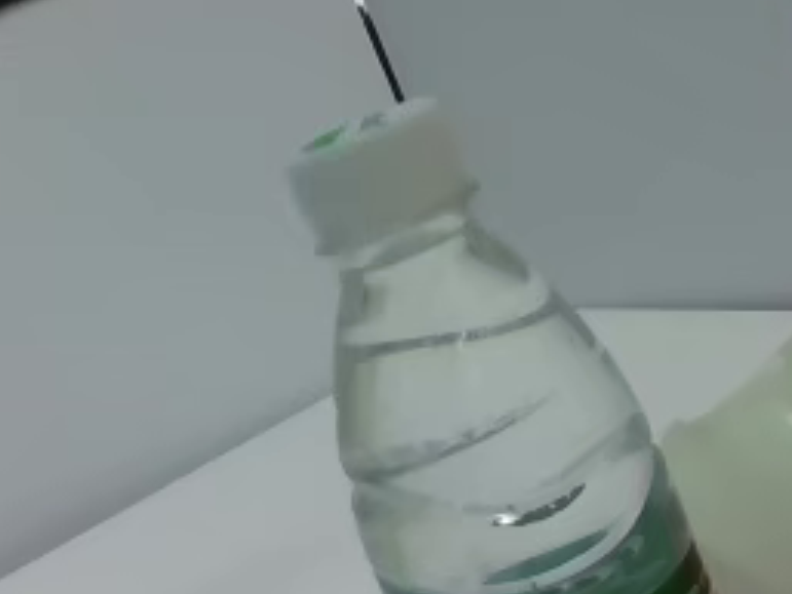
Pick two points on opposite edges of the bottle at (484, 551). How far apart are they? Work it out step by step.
Actual size ≈ 5.7 cm
Endpoints: (384, 593), (667, 478)
Apparent size = √((667 − 384)² + (593 − 478)²) = 305 px
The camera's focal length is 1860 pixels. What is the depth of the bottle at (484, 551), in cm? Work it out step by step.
Depth = focal length × actual size ÷ apparent size = 1860 × 5.7 ÷ 305 = 34.8 cm
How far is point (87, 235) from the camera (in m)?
0.868
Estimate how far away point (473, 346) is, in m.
0.335
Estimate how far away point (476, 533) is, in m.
0.334
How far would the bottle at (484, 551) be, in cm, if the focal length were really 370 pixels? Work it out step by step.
Depth = focal length × actual size ÷ apparent size = 370 × 5.7 ÷ 305 = 6.9 cm
